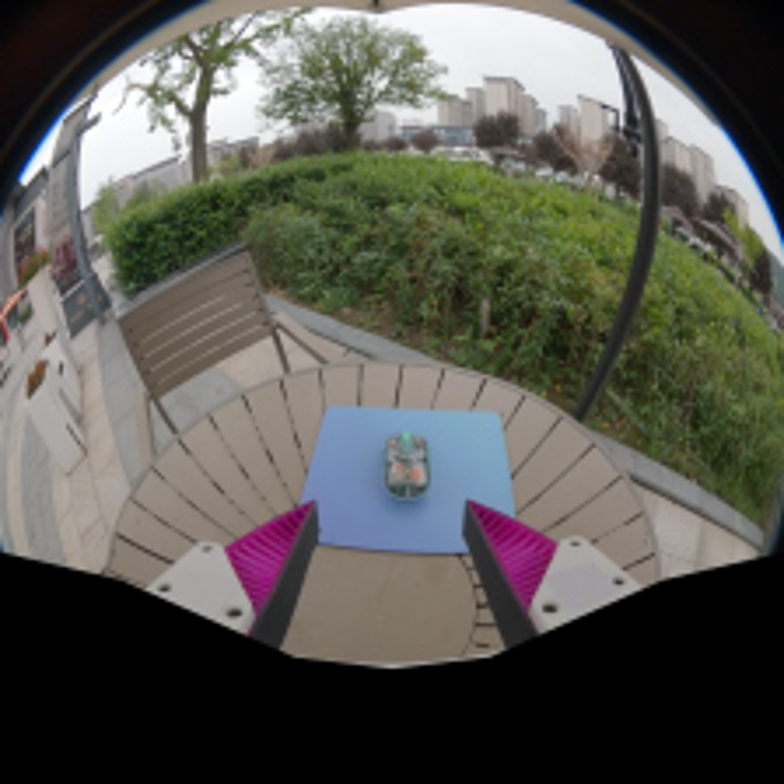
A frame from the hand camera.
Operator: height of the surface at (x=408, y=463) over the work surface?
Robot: roughly 2.9 cm
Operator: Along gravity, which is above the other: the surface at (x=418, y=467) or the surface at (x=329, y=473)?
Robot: the surface at (x=418, y=467)
